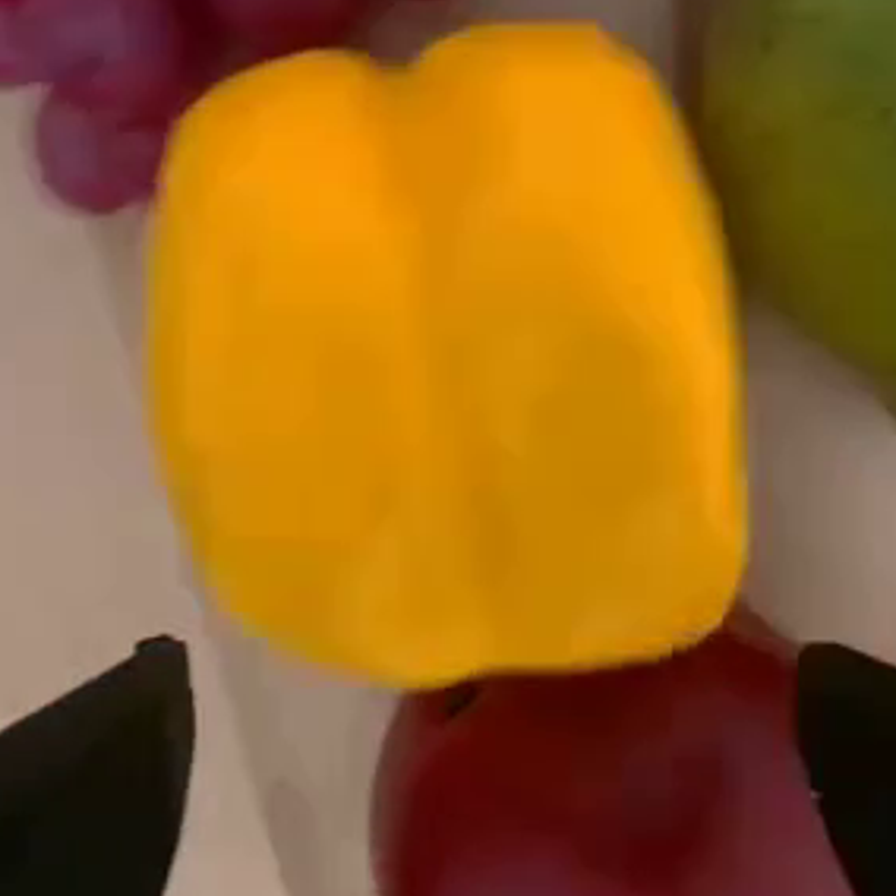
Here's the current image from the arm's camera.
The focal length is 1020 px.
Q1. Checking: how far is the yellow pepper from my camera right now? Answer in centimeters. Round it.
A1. Around 8 cm.

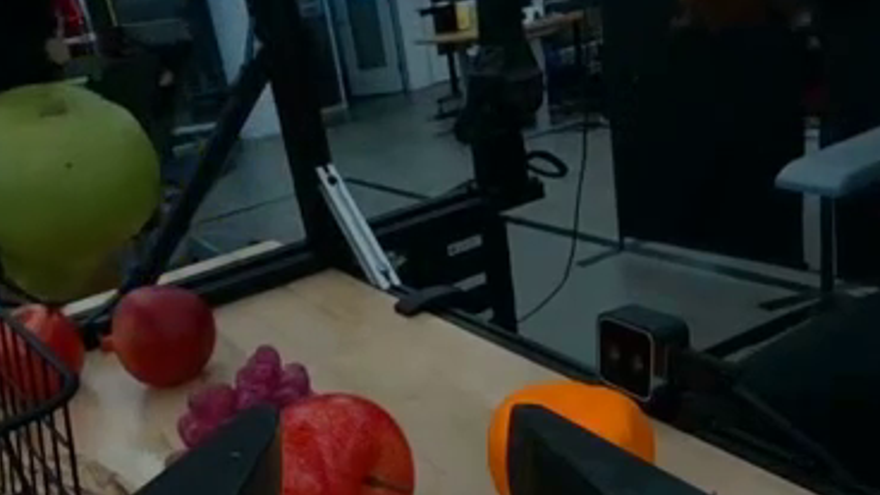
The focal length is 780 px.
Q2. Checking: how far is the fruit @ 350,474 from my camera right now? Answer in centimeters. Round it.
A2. Around 36 cm.

